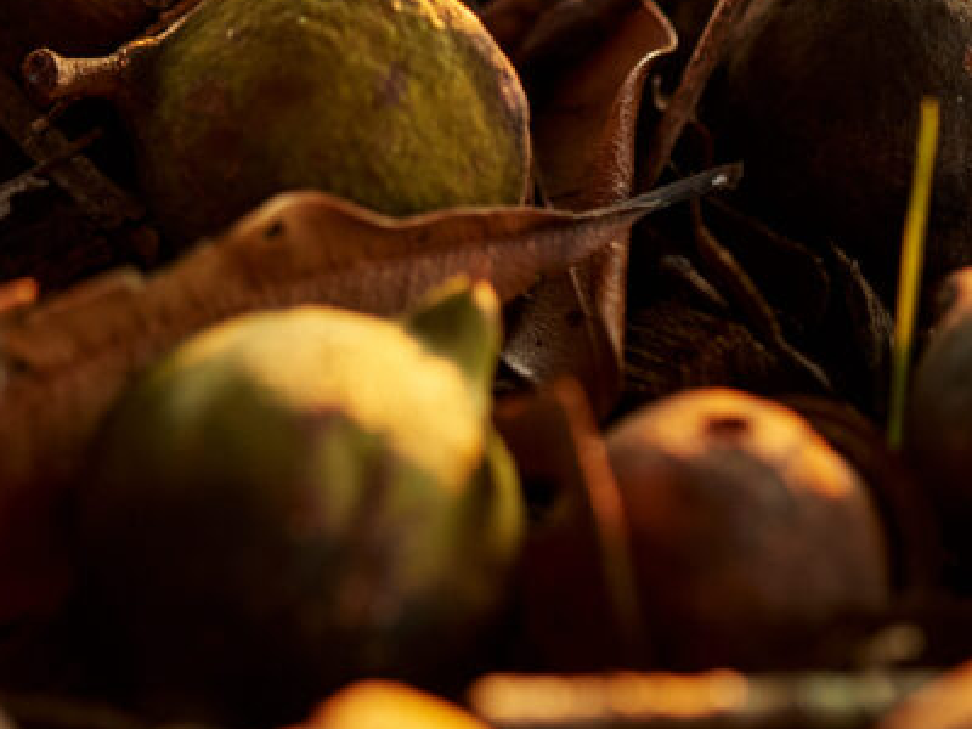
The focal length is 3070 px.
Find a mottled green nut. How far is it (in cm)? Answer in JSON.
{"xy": [300, 509], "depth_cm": 17.5}
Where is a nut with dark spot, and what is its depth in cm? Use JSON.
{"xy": [317, 93], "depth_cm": 20.5}
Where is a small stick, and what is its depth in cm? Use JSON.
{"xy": [720, 30], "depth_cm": 23.0}
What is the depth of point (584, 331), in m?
0.22
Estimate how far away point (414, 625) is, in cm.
17.7
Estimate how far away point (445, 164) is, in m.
0.21
